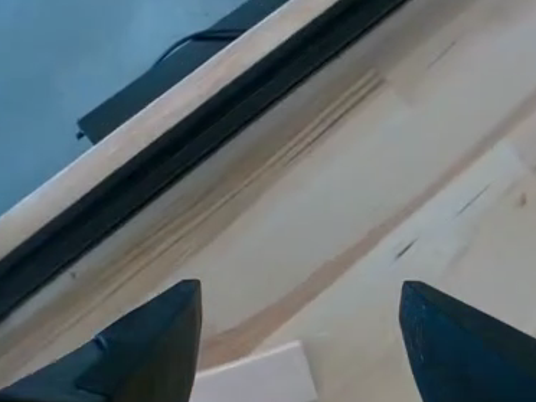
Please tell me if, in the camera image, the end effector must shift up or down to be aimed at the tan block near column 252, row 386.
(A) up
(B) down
(B)
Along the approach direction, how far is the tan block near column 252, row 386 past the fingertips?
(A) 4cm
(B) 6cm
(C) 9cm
(C)
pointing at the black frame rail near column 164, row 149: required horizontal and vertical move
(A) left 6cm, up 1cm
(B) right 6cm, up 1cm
(A)
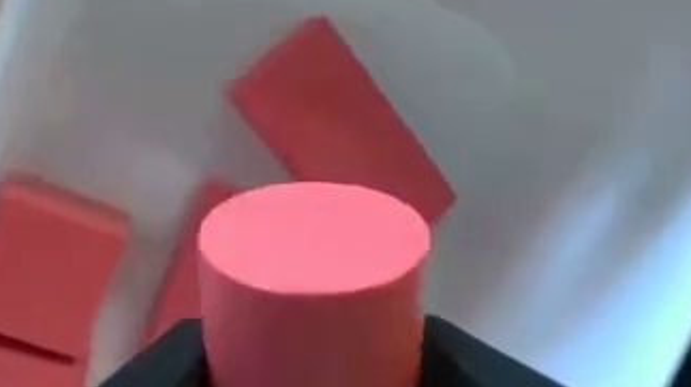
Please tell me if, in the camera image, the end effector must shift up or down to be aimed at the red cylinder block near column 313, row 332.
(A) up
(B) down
(A)
